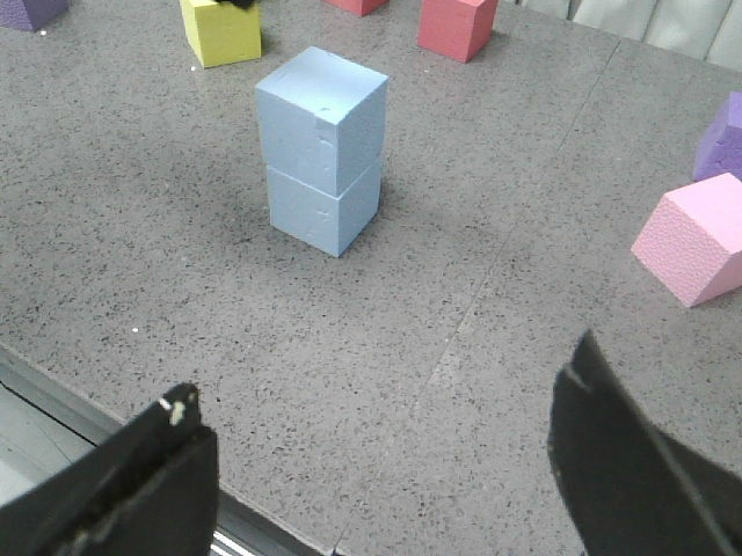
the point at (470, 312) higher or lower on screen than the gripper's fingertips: higher
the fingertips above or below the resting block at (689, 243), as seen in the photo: below
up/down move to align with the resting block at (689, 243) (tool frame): 5 cm down
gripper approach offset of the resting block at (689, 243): 27 cm
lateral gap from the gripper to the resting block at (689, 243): 21 cm to the right
